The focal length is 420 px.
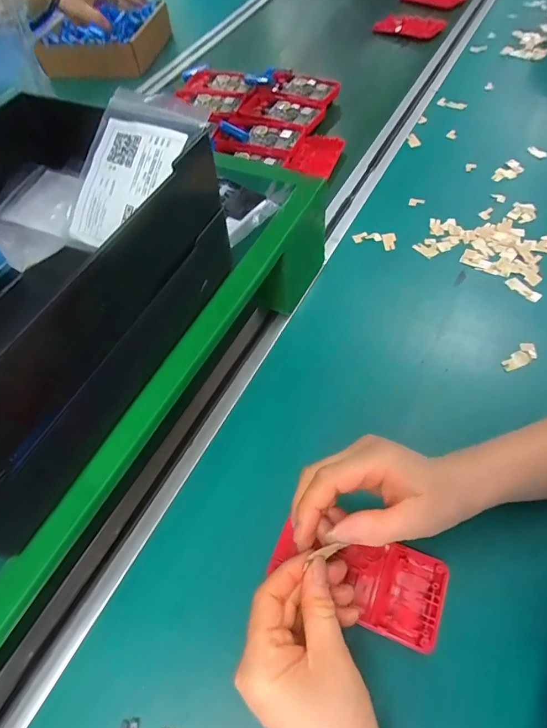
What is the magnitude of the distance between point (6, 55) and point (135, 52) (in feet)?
1.915

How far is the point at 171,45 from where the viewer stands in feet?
2.961

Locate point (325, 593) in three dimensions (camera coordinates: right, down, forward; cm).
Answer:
(3.0, 13.4, 24.1)

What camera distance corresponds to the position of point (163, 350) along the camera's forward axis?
13.39 inches

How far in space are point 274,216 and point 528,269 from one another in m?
0.288

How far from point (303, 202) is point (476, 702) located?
0.419m

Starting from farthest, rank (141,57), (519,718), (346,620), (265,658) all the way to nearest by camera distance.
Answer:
(141,57), (519,718), (346,620), (265,658)

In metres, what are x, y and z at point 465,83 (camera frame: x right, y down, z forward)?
(0.291, -0.424, 0.666)

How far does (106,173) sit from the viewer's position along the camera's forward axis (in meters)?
0.268

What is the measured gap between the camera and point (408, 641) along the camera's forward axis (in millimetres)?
283

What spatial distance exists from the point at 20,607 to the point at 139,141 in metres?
0.306

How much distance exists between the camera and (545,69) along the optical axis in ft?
2.258

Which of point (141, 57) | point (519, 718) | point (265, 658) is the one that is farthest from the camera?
point (141, 57)

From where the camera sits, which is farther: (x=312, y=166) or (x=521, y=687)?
(x=312, y=166)

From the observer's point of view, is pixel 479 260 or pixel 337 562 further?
pixel 479 260

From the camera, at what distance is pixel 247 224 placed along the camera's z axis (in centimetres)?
37.7

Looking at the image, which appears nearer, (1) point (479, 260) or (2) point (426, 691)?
(2) point (426, 691)

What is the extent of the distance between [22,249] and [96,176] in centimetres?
7.1

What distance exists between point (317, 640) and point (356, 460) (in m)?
0.099

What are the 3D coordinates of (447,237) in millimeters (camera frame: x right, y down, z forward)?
(201, -146, 501)

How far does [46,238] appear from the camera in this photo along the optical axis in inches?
11.09

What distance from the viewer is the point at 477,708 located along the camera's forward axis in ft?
0.941

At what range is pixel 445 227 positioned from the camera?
51.0cm
